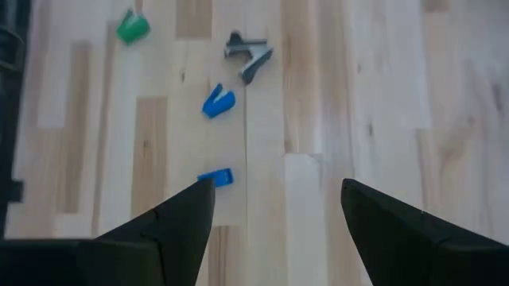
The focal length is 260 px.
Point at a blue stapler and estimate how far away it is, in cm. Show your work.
Pixel: (219, 102)
Endpoints: (210, 117), (228, 90)
Size in the image = sqrt((228 - 210)**2 + (117 - 90)**2) = 32 px
Actual size ~ 3.7 cm
Depth = focal length * actual size / size in the image = 260 * 3.7 / 32 = 30.1 cm
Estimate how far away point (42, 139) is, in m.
0.307
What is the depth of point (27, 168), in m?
0.302
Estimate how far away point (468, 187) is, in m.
0.291
